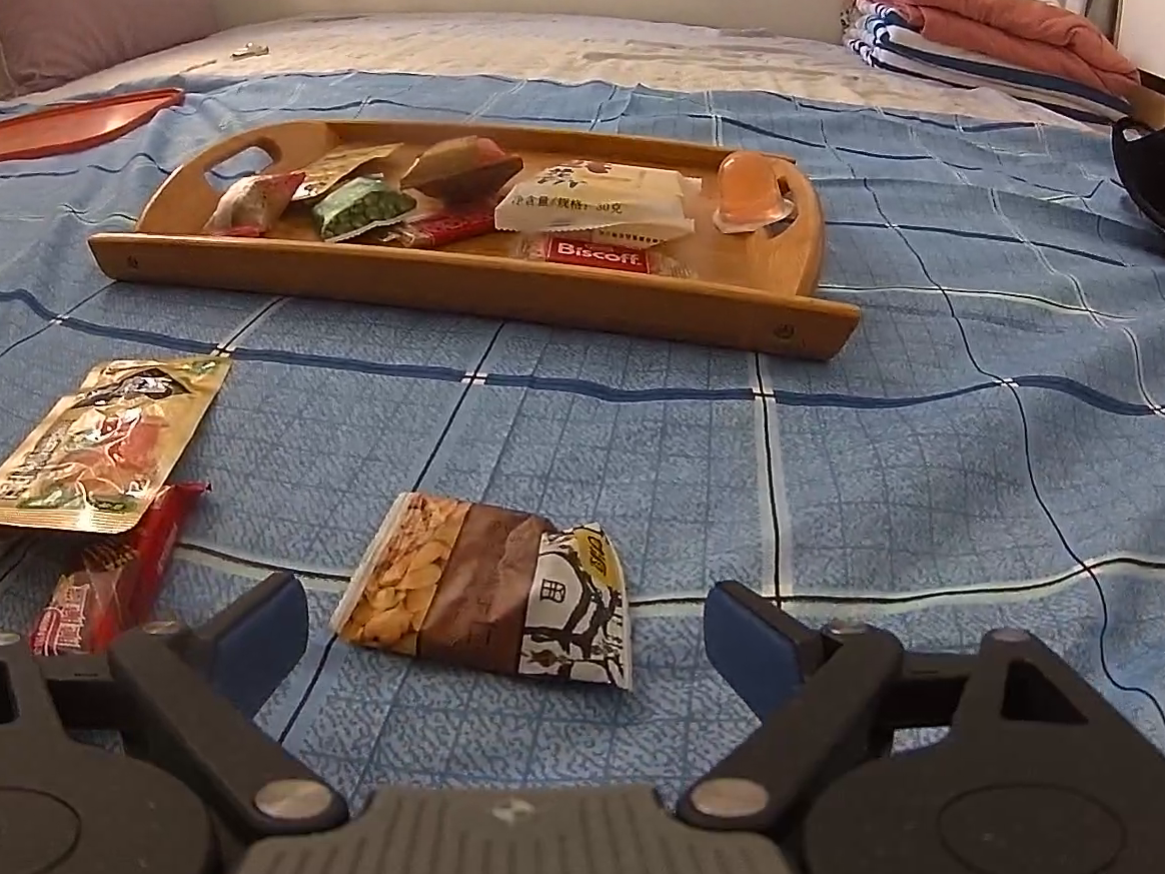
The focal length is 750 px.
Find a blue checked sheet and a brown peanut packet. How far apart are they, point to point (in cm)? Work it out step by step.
Blue checked sheet: at (1037, 438), depth: about 23.6 cm
Brown peanut packet: at (459, 582), depth: about 17.8 cm
Offset across the image: about 21.6 cm
Depth offset = 23.6 - 17.8 = 5.8 cm
Distance = sqrt(offset across the image^2 + depth offset^2) = sqrt(21.6^2 + 5.8^2) = 22.4 cm
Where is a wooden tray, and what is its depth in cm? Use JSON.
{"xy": [749, 297], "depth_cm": 28.7}
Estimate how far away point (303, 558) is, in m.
0.198
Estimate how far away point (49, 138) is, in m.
0.691
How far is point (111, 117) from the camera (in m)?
0.743
